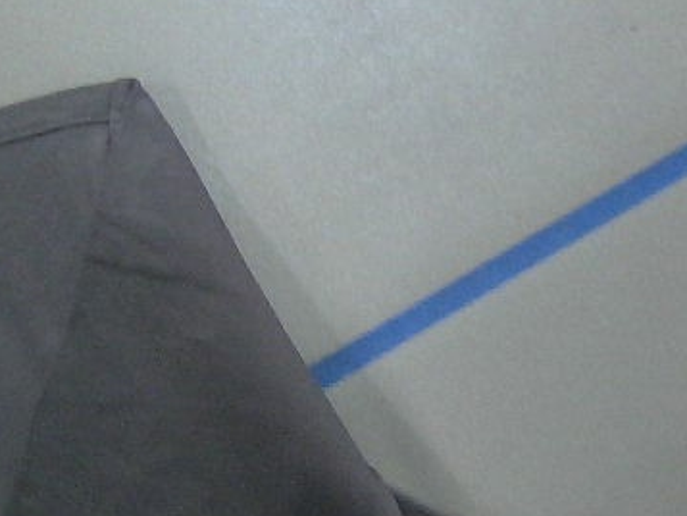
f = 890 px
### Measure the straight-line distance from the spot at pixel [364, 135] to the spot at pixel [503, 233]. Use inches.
around 2.5 inches

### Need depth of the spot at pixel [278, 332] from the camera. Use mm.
around 312 millimeters

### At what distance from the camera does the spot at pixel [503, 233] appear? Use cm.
around 31.5 centimeters

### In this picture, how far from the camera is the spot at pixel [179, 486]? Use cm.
around 30.2 centimeters

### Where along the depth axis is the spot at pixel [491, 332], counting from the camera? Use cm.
around 30.7 centimeters

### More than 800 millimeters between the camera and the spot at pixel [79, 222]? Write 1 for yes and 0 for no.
0

